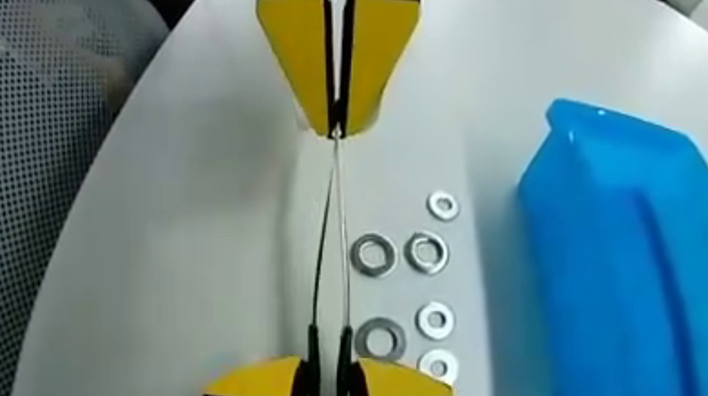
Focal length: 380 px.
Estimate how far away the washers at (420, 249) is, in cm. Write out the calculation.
Actual size ≈ 2.0 cm
Edge pixels: (406, 242), (447, 263)
Apparent size = sqrt((447 - 406)^2 + (263 - 242)^2) = 46 px
Depth = focal length * actual size / apparent size = 380 * 2.0 / 46 = 16.5 cm
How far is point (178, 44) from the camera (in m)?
0.23
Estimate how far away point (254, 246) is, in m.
0.15
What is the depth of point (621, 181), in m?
0.18
